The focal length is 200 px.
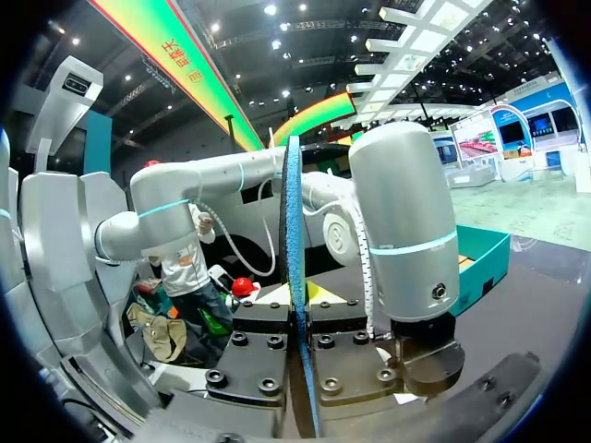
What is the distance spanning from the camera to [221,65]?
4335mm

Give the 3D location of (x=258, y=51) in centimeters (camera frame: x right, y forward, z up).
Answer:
(-123.8, 425.6, 479.4)

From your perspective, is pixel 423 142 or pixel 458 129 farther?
pixel 458 129

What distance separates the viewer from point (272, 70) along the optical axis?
5.126 m

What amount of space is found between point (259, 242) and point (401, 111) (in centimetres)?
793.3

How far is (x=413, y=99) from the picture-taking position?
649.8 centimetres

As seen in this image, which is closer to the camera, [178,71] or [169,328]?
[169,328]

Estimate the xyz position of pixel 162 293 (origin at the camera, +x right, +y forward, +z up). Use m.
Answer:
(-1.884, 2.044, -1.122)

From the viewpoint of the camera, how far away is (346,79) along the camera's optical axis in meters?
6.048

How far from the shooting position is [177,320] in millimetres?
1348

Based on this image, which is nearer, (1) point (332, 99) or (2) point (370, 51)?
(2) point (370, 51)

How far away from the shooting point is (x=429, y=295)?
137 millimetres

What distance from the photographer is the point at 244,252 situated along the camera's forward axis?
2.675 m

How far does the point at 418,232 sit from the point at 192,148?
754.2cm

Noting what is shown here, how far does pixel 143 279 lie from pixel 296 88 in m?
7.179

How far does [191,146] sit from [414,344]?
7631 mm

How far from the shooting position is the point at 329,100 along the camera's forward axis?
6.426 meters
